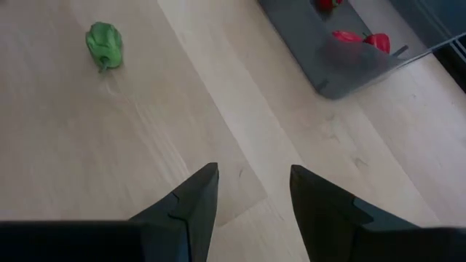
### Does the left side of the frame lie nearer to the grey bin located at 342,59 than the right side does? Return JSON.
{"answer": "no"}

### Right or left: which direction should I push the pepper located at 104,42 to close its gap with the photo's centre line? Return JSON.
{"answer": "right"}

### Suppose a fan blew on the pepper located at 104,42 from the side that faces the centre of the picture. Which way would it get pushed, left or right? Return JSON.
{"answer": "left"}

